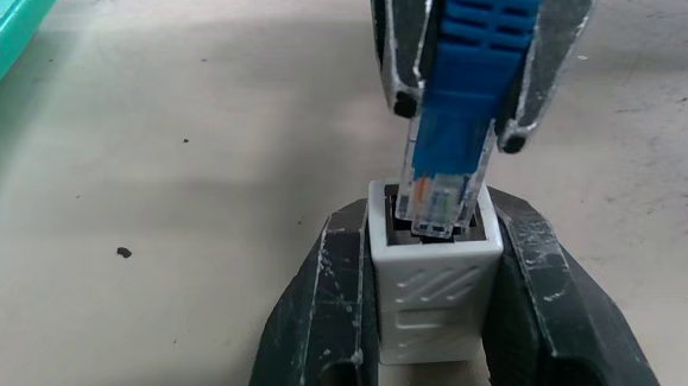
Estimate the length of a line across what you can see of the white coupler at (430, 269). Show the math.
Real size: about 1.9 cm
Edges: (376, 273), (497, 266)
Size in pixels = sqrt((497 - 376)^2 + (273 - 266)^2) = 121 px
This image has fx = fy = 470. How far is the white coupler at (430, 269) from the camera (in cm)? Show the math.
Distance = focal length * real size / size in pixels = 470 * 1.9 / 121 = 7.4 cm
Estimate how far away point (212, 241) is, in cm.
10.4
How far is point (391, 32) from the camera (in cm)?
6.2
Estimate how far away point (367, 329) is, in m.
0.07
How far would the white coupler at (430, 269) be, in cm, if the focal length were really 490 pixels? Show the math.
Distance = focal length * real size / size in pixels = 490 * 1.9 / 121 = 7.7 cm
